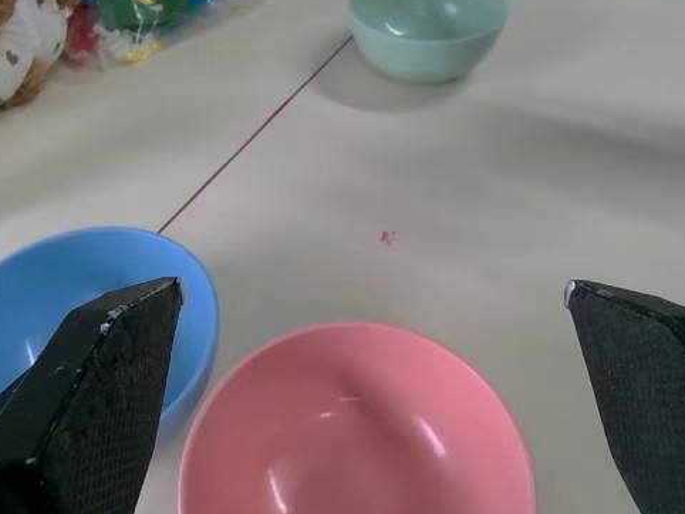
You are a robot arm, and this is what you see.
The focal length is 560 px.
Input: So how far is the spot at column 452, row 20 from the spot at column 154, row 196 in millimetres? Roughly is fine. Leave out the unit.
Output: 286
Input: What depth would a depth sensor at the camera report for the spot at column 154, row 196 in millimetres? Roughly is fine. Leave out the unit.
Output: 357
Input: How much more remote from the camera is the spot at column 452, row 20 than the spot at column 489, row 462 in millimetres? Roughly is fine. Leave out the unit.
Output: 246
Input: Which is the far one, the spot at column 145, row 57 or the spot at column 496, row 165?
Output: spot at column 145, row 57
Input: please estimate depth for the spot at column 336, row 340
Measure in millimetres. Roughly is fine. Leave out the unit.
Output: 246
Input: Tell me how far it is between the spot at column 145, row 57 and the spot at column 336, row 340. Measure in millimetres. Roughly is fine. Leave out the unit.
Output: 338
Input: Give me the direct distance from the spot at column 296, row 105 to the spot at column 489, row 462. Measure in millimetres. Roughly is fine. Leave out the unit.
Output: 298
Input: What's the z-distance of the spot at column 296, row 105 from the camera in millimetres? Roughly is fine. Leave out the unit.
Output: 425
